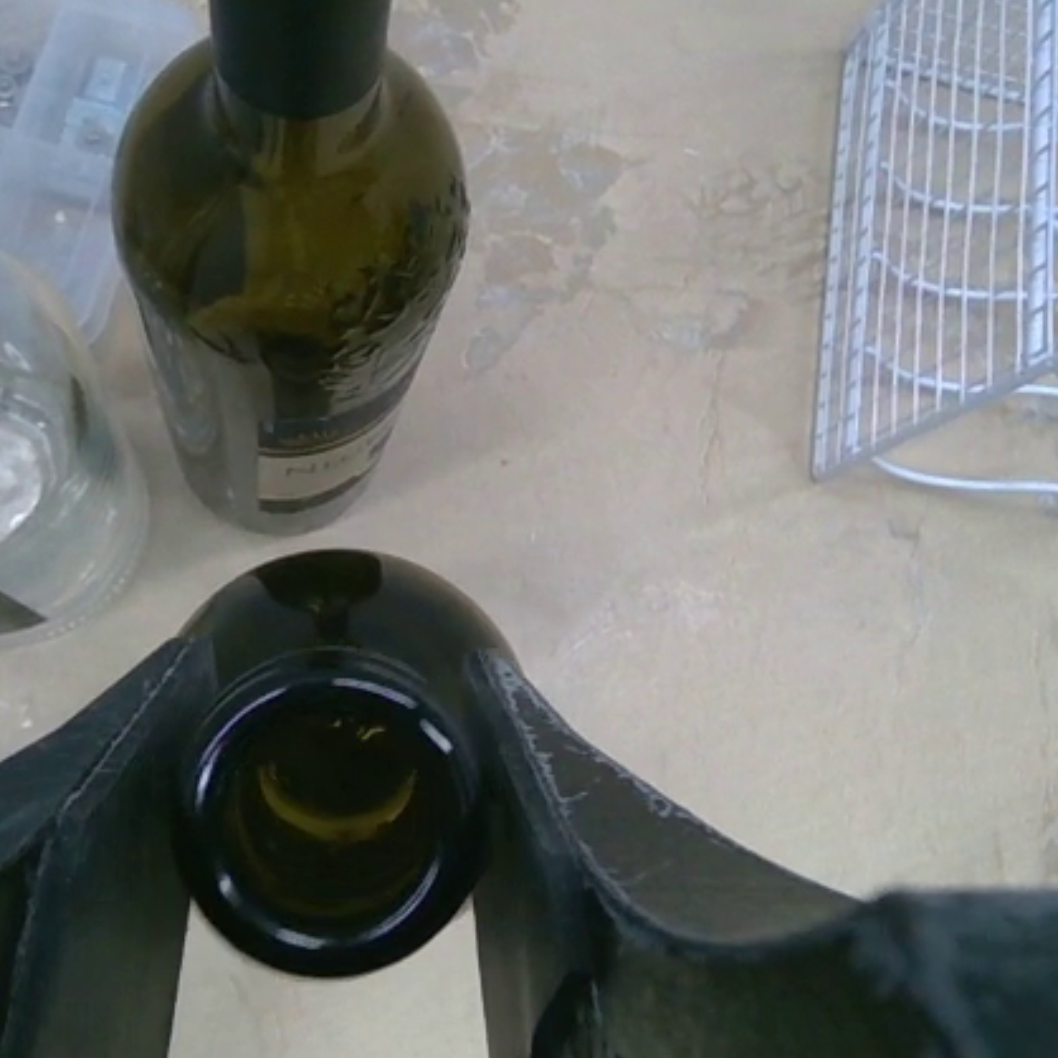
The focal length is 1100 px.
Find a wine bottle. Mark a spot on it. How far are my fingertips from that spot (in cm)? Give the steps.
Where the fingertips would meet: at (336, 661), depth ≈ 14.8 cm
Wine bottle: at (292, 178), depth ≈ 19.1 cm
Forward = object depth - fingertip depth = 19.1 - 14.8 = 4.3 cm
Right of the fingertips ≈ -1.0 cm
Down from the fingertips ≈ -7.7 cm
Distance = √(forward² + right² + down²) = √(4.3² + (-1.0)² + (-7.7)²) = 8.9 cm
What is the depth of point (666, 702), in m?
0.399
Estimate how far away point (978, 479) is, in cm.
43.5
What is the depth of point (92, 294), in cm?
37.2
